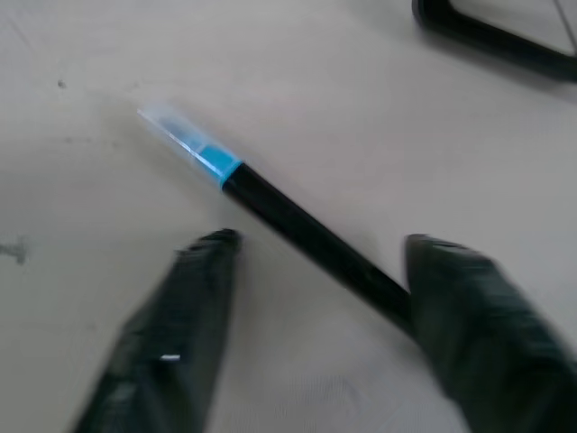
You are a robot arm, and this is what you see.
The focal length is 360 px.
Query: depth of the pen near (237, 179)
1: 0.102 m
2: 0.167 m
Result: 1
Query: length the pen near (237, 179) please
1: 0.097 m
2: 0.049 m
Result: 1
